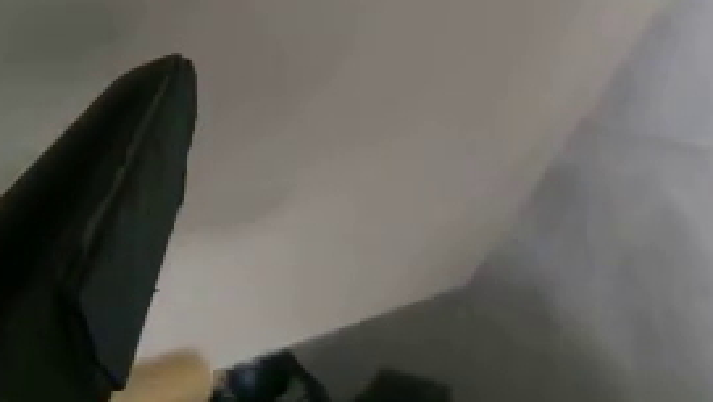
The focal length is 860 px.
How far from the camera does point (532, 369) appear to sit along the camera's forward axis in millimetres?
723

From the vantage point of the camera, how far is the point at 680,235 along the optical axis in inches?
26.72

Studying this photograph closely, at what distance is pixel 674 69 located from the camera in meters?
0.679

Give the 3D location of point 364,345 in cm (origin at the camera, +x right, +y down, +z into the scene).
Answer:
(1.0, 12.5, 77.5)

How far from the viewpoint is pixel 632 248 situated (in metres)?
0.693

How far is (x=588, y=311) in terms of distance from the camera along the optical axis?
70.4 cm

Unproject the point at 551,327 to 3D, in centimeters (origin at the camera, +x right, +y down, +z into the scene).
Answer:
(16.3, 10.4, 71.5)

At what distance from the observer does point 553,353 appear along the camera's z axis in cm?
71.6

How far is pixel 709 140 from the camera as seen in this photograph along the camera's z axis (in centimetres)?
67.1

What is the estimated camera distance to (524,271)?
72.3cm

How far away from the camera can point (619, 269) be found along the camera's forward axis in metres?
0.696
